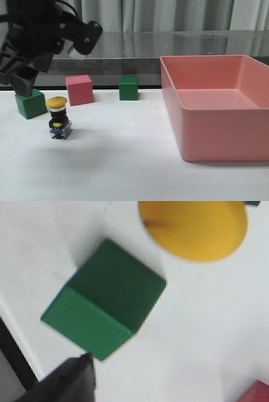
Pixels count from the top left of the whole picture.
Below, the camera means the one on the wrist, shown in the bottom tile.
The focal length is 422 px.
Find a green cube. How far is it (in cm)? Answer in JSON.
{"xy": [104, 300], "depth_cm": 22.8}
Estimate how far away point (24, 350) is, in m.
0.378
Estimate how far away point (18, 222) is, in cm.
26.9
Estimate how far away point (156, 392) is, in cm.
34.4
